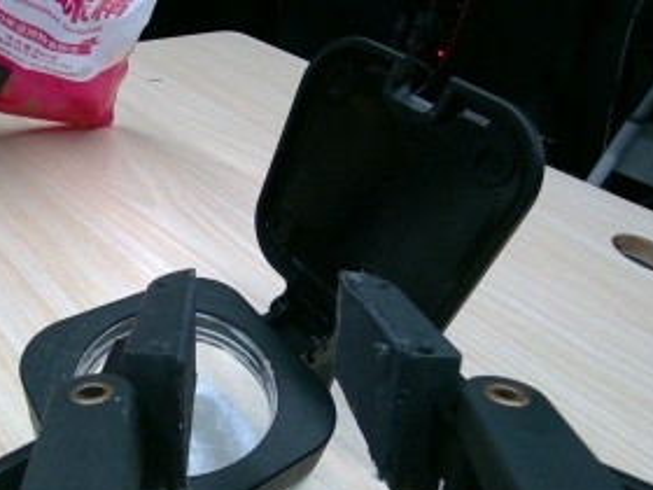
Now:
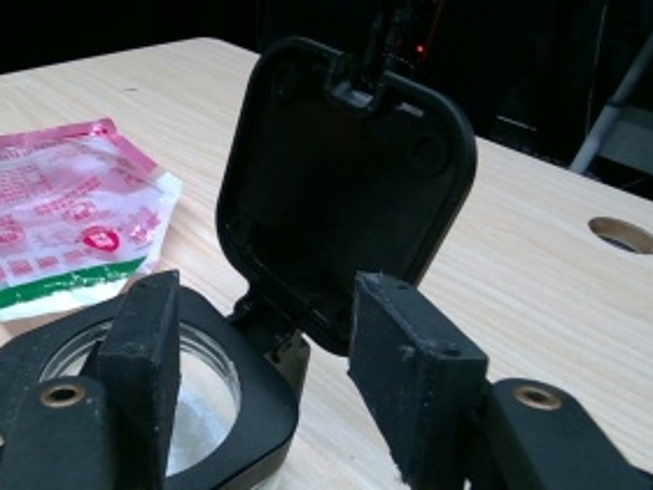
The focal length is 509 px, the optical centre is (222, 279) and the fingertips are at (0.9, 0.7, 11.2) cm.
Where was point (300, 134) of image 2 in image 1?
[353, 136]
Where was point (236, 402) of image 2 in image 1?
[271, 402]
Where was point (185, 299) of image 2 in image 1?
[219, 295]
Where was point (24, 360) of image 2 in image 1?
[62, 348]
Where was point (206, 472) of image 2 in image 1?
[243, 471]
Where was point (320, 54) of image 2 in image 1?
[382, 56]
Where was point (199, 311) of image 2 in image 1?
[235, 308]
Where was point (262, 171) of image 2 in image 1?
[308, 171]
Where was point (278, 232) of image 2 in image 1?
[321, 232]
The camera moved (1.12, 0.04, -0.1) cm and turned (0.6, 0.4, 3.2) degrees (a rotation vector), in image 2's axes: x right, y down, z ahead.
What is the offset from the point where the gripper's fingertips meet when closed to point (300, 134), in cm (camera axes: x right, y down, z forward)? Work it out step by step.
Same point in image 1: (353, 136)
Lens distortion: small
Without the rotation = (353, 136) rotated by (-0.6, -0.4, -3.2) degrees = (341, 135)
Shift in x = 341 − 300 = 41 px
Pixels from centre = 341 − 222 = 119 px
Depth = (focal length × move right − pixels from centre × move ahead) / shift = (509 × 1.12 − 119 × (-0.1)) / 41 = (570.08 − (-11.9)) / 41 = 581.98 / 41 = 14.2 cm
Right of the camera = (x − centre x) × depth / focal length = (300 − 222) × 14.2 / 509 = 2.2 cm
Down from the camera = (y − centre y) × depth / focal length = (134 − 279) × 14.2 / 509 = -4.0 cm
From the fingertips = (right, down, depth) − fingertips = (2.2, -4.0, 14.2) − (0.9, 0.7, 11.2) = (1.3, -4.7, 3.0) cm
If I closed now, would that point be between the fingertips? no
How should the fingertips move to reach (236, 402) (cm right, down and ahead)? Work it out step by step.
Same point in image 1: (271, 402)
Lens distortion: small
Without the rotation = (271, 402) rotated by (-0.6, -0.4, -3.2) degrees = (274, 405)
Shift in x = 274 − 236 = 38 px
Pixels from centre = 274 − 222 = 52 px
Depth = (focal length × move right − pixels from centre × move ahead) / shift = (509 × 1.12 − 52 × (-0.1)) / 38 = (570.08 − (-5.2)) / 38 = 575.28 / 38 = 15.1 cm
Right of the camera = (x − centre x) × depth / focal length = (236 − 222) × 15.1 / 509 = 0.4 cm
Down from the camera = (y − centre y) × depth / focal length = (402 − 279) × 15.1 / 509 = 3.6 cm
From the fingertips = (right, down, depth) − fingertips = (0.4, 3.6, 15.1) − (0.9, 0.7, 11.2) = (-0.5, 2.9, 3.9) cm
If I closed now, would that point be between the fingertips? no
